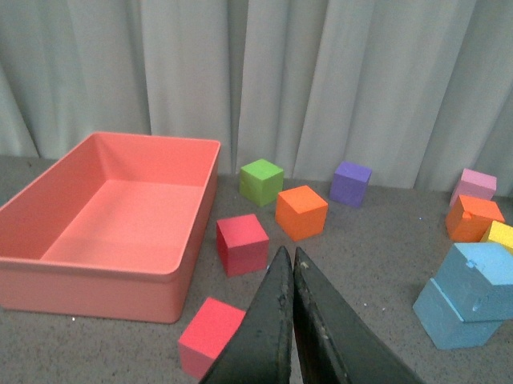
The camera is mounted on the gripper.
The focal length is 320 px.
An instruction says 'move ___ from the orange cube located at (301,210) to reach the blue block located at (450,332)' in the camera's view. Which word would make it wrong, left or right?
left
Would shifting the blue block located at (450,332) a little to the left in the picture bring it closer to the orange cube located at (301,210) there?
yes
